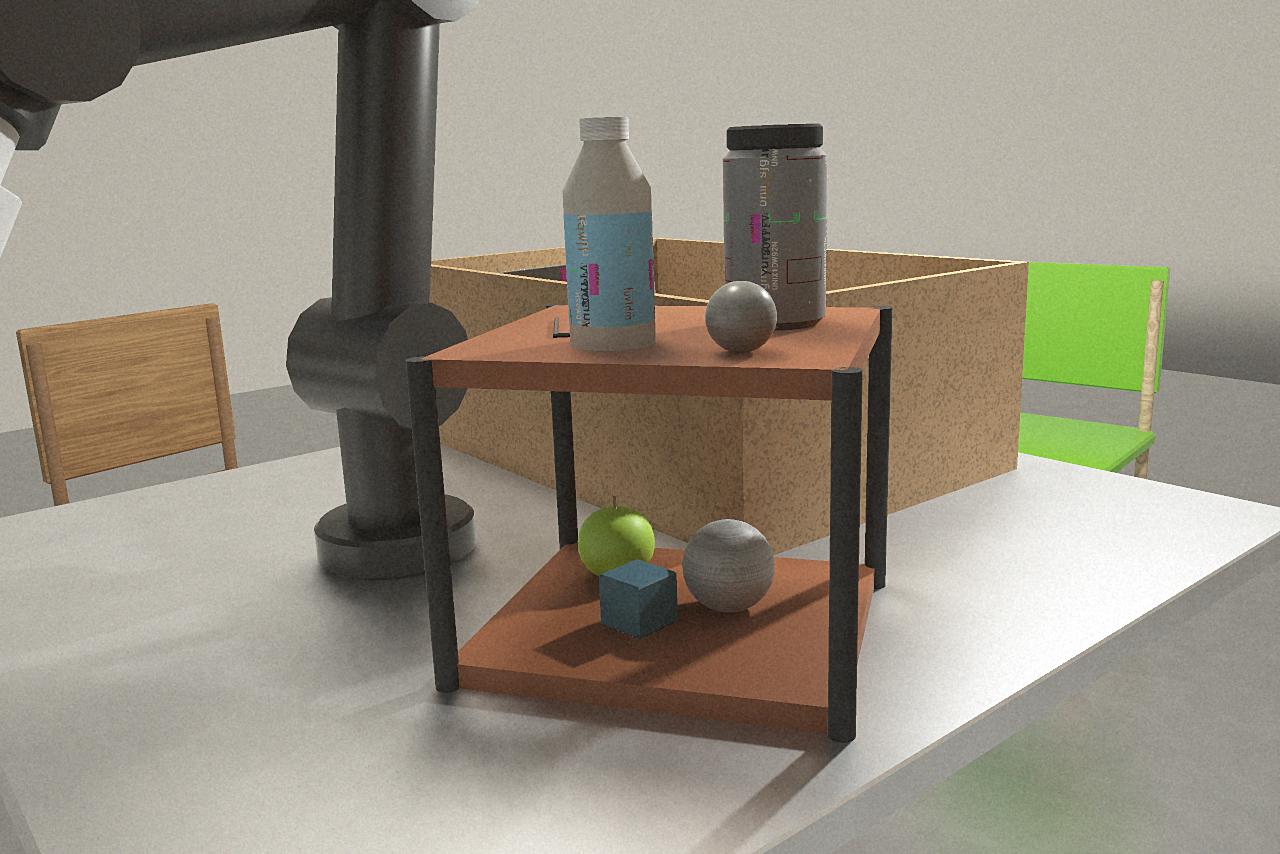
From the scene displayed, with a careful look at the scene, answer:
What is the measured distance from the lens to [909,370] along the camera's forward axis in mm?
991

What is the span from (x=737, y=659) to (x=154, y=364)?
6.569 feet

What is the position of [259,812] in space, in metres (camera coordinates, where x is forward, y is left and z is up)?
(0.581, 0.208, -0.211)

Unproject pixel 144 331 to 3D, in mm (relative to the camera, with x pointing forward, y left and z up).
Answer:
(2300, 1073, 207)

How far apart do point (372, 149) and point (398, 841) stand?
0.540 m

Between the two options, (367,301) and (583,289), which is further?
(367,301)

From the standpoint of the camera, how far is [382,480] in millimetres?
901

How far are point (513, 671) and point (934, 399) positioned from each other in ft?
1.728

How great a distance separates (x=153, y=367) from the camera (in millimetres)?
2326

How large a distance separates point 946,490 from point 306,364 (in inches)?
24.47

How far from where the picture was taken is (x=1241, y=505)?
1.001 metres

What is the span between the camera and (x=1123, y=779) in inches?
77.18

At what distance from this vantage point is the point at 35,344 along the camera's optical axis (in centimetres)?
212.4

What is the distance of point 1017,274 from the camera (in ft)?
3.516

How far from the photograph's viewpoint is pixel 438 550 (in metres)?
0.679

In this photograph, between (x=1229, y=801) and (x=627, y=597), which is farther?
(x=1229, y=801)

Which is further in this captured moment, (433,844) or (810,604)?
(810,604)

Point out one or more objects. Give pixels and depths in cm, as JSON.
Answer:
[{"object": "cube", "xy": [638, 598], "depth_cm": 72.2}, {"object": "ball", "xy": [728, 565], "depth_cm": 73.4}]
